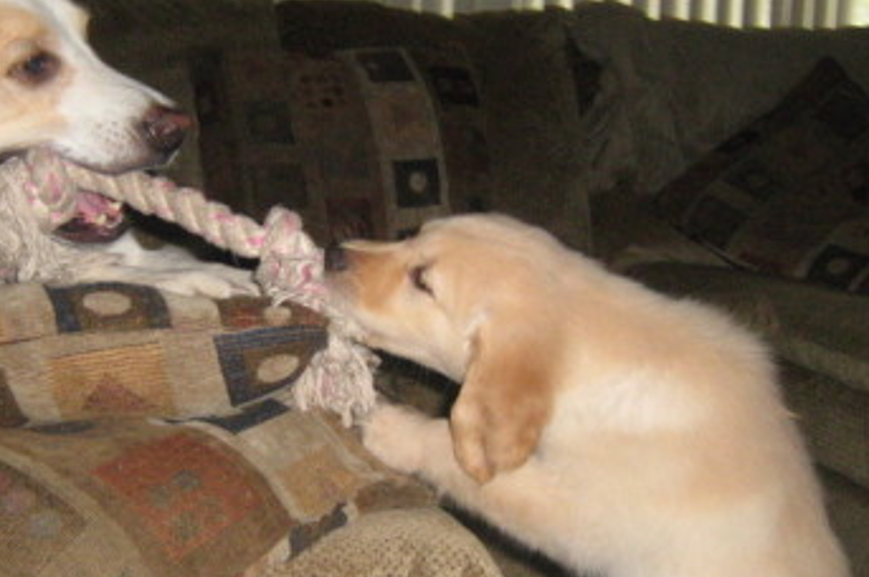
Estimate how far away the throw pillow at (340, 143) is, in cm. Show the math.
Edges: (197, 148), (487, 146)
True size ≈ 27.7 cm
Apparent size = √((487 - 197)² + (148 - 146)²) = 290 px
Focal length ≈ 1310 px
Depth = focal length · true size / apparent size = 1310 · 27.7 / 290 = 125.1 cm
